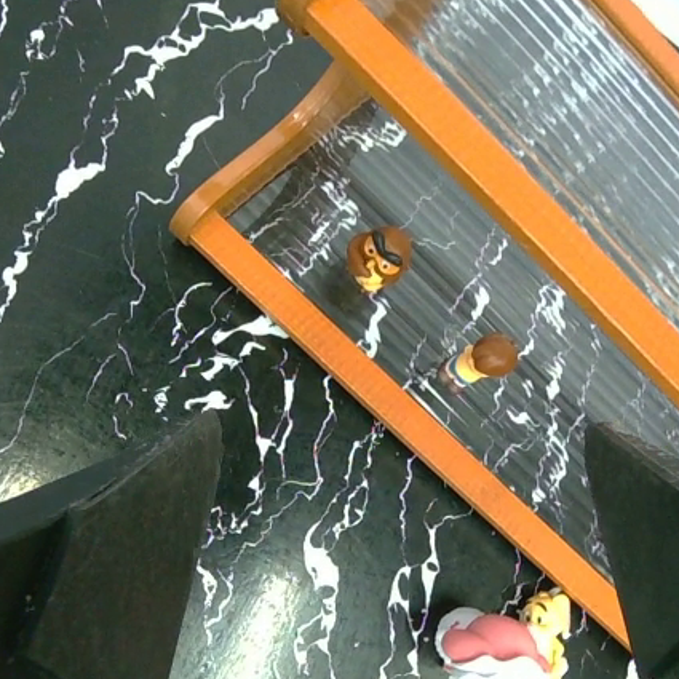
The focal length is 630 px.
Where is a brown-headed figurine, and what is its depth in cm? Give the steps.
Pixel: (377, 259)
Opposite edges: (349, 272), (410, 241)
Apparent size = √((410 - 349)² + (272 - 241)²) = 68 px
Real size ≈ 3.6 cm
Distance = focal length · real size / apparent size = 630 · 3.6 / 68 = 33.4 cm
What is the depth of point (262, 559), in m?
0.31
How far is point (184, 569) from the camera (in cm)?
12.3
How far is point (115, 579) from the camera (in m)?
0.09
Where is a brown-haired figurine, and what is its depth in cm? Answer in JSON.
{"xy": [492, 358], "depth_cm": 31.4}
